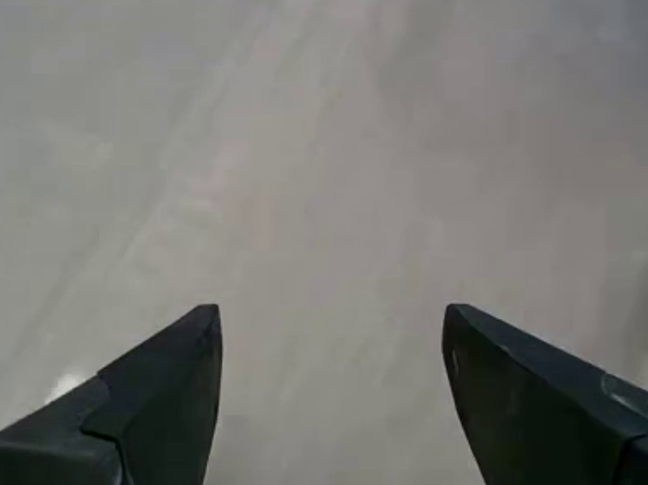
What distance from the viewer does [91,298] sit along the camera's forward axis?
16.2 cm

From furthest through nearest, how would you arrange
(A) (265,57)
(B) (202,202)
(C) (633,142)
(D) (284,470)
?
(C) (633,142) → (A) (265,57) → (B) (202,202) → (D) (284,470)

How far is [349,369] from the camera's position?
0.174 m

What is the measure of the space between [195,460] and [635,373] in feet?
0.566

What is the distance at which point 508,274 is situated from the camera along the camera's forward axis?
20.5 centimetres

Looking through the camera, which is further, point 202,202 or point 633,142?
point 633,142

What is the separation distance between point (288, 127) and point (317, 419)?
10.6 cm

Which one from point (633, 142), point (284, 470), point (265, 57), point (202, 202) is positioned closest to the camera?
point (284, 470)

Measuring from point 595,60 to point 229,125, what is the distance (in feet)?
0.602

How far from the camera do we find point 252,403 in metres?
0.162

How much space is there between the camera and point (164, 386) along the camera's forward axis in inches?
2.78

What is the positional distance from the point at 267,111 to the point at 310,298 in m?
0.075

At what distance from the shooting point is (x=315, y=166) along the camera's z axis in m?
0.204

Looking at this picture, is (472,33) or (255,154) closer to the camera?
(255,154)

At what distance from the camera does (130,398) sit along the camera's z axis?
67 mm

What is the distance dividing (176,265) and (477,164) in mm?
125

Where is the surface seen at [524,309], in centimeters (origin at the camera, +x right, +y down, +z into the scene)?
(7.0, 2.4, 20.0)

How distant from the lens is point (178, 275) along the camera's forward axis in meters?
0.172

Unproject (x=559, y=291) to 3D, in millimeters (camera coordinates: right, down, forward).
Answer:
(85, 18, 208)

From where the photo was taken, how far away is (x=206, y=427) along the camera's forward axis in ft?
0.301

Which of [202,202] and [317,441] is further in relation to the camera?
[202,202]

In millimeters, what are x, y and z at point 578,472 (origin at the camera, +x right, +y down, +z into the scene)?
(30, 27, 68)

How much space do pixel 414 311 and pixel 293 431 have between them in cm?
5.7
